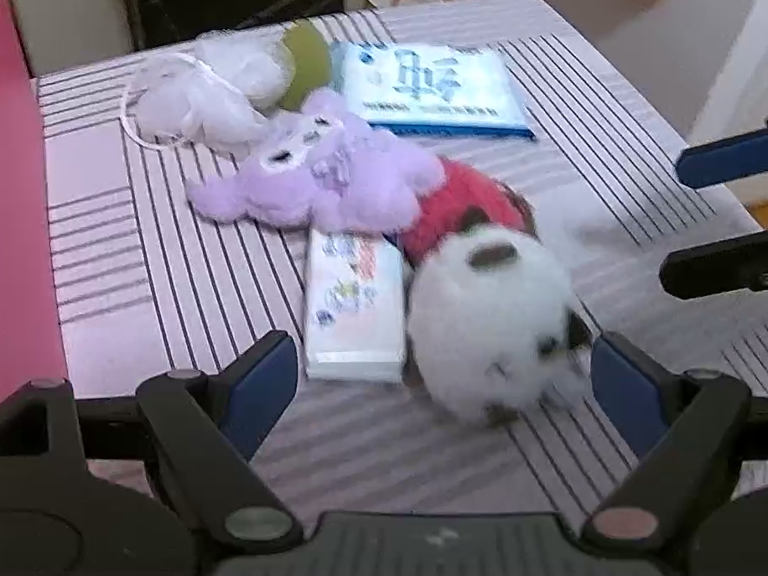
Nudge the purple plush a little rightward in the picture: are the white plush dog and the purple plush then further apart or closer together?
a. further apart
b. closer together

b

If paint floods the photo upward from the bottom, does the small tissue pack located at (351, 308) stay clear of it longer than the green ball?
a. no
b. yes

a

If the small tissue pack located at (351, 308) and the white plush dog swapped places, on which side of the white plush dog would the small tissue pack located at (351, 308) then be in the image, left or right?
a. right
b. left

a

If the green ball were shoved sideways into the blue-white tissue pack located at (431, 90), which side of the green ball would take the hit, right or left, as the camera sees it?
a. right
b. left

a

